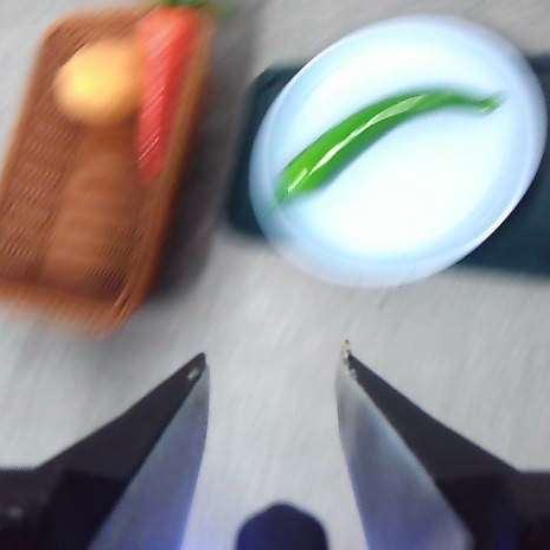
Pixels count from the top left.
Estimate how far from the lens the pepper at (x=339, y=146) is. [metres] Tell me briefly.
The camera is 0.387 m from the pepper at (x=339, y=146).

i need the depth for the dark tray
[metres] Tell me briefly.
Around 0.344 m.

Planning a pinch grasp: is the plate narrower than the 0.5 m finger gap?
Yes.

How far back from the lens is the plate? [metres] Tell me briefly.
The depth is 0.382 m.

